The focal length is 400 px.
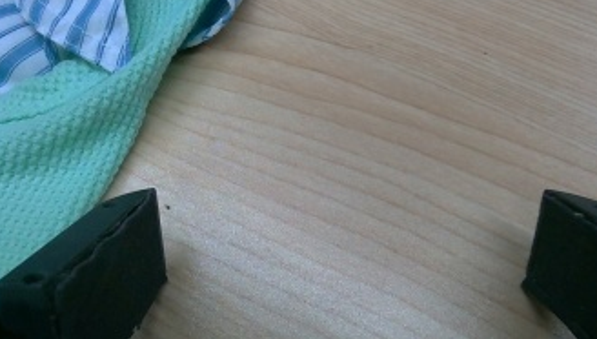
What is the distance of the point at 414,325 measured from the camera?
0.292ft

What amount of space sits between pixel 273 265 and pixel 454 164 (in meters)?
0.06

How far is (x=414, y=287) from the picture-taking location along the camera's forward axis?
3.68 inches

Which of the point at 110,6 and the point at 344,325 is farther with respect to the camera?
the point at 110,6

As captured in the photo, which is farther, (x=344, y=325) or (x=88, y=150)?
(x=88, y=150)

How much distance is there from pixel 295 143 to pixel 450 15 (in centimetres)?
7.5

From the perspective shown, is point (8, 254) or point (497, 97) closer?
point (8, 254)

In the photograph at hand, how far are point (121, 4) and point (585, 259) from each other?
13.2 centimetres

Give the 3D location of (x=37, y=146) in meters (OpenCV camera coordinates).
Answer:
(-0.069, -0.006, 0.106)

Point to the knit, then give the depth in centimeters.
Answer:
[19, 170], 10.6 centimeters

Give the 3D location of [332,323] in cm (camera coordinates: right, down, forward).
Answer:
(0.8, 3.5, 9.0)

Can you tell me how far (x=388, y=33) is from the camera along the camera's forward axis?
13.4 centimetres

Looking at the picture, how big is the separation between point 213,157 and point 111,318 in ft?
0.18

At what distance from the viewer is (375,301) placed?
92mm

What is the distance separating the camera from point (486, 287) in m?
0.09

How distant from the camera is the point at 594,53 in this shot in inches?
4.99

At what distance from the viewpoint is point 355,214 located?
103mm

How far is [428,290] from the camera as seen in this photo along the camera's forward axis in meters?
0.09
